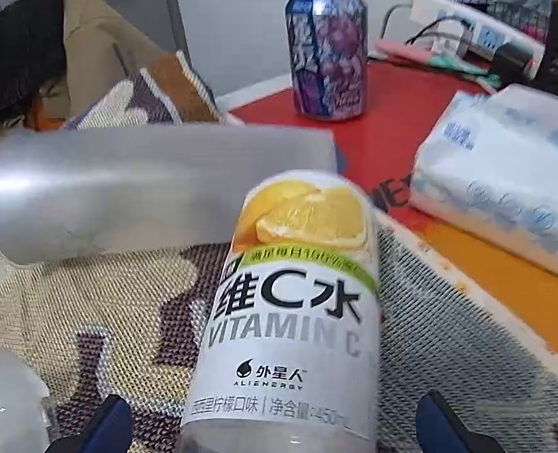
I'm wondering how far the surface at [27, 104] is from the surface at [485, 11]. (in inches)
30.3in
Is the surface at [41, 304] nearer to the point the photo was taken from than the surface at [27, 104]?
yes
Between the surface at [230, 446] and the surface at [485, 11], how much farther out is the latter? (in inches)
13.8in
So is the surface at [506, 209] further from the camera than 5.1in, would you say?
yes
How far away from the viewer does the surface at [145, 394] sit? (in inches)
6.2in
